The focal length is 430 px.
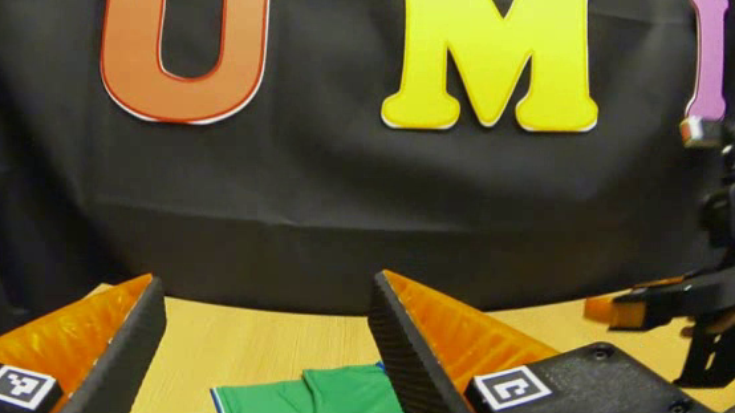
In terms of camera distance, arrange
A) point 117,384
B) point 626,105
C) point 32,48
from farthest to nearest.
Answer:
point 626,105
point 32,48
point 117,384

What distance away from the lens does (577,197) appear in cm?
62.0

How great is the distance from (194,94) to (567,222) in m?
0.61

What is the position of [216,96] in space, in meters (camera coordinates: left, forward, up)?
(0.205, 0.534, 0.168)

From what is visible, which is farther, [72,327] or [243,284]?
[243,284]

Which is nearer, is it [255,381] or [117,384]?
[117,384]

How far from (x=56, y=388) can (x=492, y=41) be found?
59.9 centimetres

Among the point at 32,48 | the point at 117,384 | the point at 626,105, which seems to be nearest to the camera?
the point at 117,384

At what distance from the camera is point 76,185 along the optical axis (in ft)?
1.79

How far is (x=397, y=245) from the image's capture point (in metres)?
0.62

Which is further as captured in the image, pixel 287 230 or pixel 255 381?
pixel 287 230

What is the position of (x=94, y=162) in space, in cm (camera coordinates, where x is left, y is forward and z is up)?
(40.8, 54.4, 5.7)

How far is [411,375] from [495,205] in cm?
52.3

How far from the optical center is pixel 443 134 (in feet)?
1.86

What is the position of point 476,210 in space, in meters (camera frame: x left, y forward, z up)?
(-0.159, 0.606, -0.012)

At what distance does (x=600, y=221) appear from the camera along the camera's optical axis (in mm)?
631

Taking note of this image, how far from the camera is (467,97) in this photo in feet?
1.81

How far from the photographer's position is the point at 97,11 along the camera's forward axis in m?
0.48

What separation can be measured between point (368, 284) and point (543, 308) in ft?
1.01

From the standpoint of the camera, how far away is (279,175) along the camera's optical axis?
573mm

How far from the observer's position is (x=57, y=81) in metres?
0.48

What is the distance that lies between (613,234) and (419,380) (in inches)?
26.29

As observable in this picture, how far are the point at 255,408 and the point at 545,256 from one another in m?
0.49
